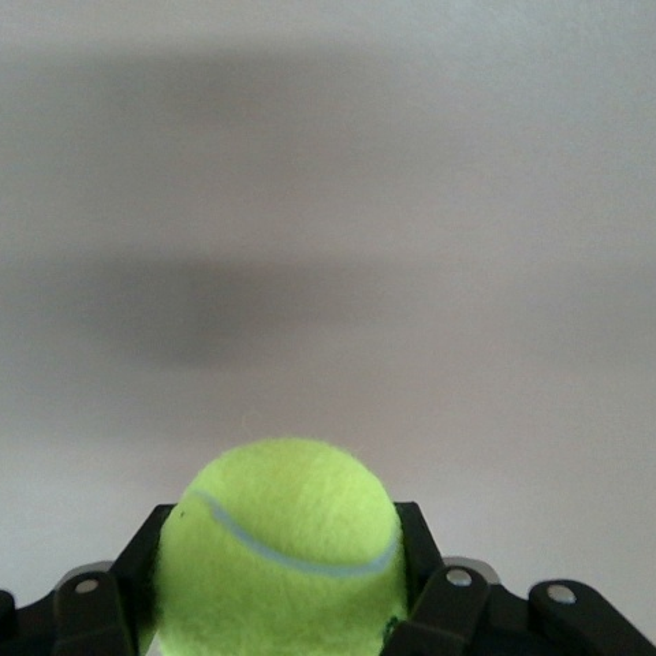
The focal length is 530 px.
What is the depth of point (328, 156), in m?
0.273
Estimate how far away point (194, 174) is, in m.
0.282
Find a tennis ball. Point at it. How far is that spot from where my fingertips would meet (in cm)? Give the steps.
Where the fingertips would meet: at (286, 522), depth ~ 16.4 cm
Tennis ball: at (280, 552), depth ~ 11.6 cm
Forward = object depth - fingertip depth = 11.6 - 16.4 = -4.8 cm
Right of the fingertips ~ 0.2 cm
Down from the fingertips ~ -1.1 cm
Total distance = sqrt(forward**2 + right**2 + down**2) = sqrt((-4.8)**2 + 0.2**2 + (-1.1)**2) = 4.9 cm
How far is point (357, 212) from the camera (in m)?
0.286
